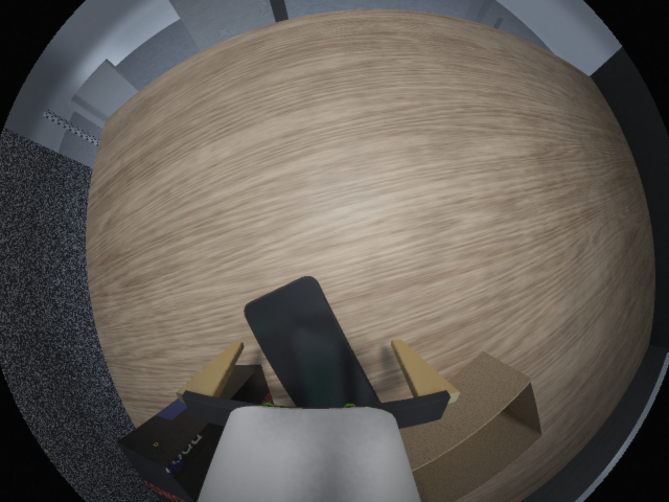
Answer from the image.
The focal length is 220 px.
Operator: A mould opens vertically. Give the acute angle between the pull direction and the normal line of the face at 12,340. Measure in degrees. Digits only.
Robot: 90
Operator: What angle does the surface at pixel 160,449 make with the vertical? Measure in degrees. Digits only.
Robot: 0
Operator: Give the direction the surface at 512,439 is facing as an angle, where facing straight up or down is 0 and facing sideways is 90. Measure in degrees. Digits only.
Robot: 90
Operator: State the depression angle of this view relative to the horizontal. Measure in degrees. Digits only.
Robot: 85
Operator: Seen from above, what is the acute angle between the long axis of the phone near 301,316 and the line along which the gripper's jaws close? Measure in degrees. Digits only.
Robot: 66
